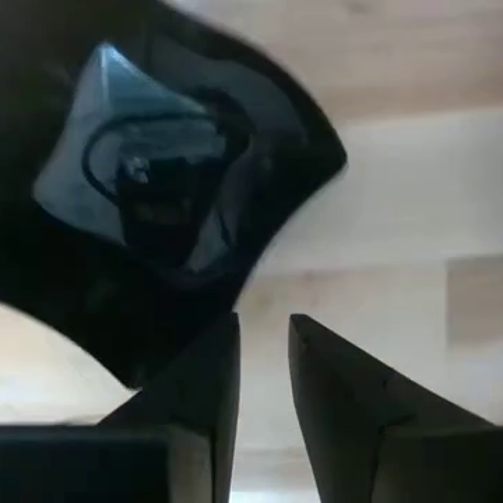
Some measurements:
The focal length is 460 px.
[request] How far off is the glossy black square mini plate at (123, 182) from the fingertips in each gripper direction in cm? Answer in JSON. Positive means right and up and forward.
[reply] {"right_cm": -4.0, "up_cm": 2.8, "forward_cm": 3.9}
